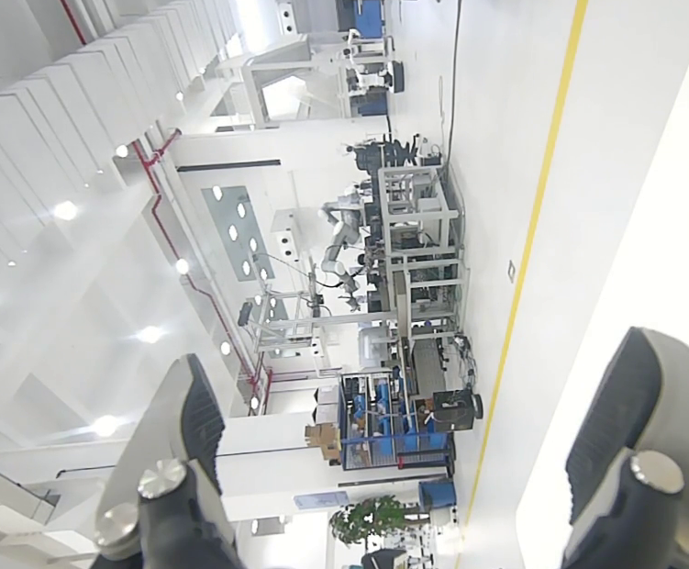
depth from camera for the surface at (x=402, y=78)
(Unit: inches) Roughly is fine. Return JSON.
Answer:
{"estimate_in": 230}
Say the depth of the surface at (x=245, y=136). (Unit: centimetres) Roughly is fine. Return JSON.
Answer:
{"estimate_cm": 661}
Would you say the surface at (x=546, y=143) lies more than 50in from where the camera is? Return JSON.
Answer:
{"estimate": true}
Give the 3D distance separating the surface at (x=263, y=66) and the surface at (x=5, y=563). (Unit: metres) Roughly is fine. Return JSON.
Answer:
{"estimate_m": 6.69}
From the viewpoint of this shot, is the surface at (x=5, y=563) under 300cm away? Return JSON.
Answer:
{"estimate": false}
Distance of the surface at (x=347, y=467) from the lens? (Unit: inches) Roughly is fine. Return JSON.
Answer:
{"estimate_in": 202}
